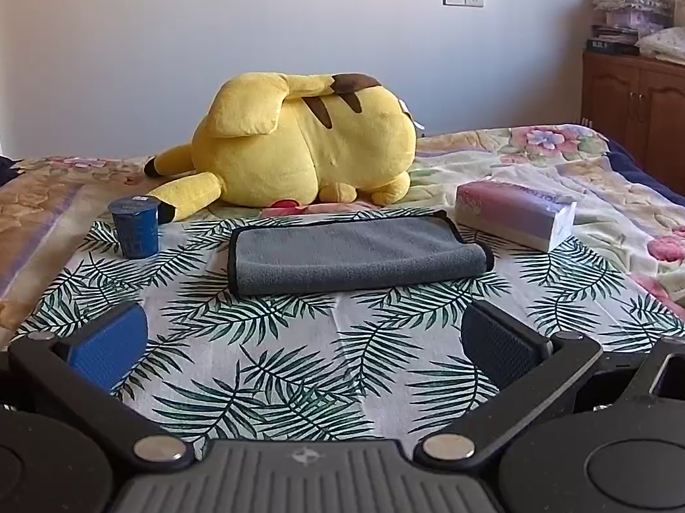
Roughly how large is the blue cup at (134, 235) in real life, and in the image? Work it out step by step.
True size ≈ 7.6 cm
Edges: (134, 196), (134, 258)
Size in pixels = 258 - 196 = 62 px
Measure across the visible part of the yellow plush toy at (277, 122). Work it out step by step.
True size ≈ 20.6 cm
Edges: (274, 73), (284, 199)
Size in pixels = √((284 - 274)² + (199 - 73)²) = 126 px
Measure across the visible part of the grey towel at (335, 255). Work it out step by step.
True size ≈ 27.2 cm
Edges: (228, 264), (480, 244)
Size in pixels = √((480 - 228)² + (264 - 244)²) = 253 px
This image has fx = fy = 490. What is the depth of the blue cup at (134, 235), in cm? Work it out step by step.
Depth = focal length · true size / size in pixels = 490 · 7.6 / 62 = 60.1 cm
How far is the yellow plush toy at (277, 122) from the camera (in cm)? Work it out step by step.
Depth = focal length · true size / size in pixels = 490 · 20.6 / 126 = 80.1 cm
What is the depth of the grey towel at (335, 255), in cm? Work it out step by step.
Depth = focal length · true size / size in pixels = 490 · 27.2 / 253 = 52.7 cm
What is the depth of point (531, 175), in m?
0.881
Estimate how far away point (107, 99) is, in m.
1.685
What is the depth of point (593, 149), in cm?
100.0
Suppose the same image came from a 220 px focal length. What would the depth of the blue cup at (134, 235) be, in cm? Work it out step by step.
Depth = focal length · true size / size in pixels = 220 · 7.6 / 62 = 27.0 cm
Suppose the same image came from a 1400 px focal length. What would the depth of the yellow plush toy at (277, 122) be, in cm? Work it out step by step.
Depth = focal length · true size / size in pixels = 1400 · 20.6 / 126 = 228.9 cm
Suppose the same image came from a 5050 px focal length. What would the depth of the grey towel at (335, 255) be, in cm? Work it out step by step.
Depth = focal length · true size / size in pixels = 5050 · 27.2 / 253 = 542.9 cm
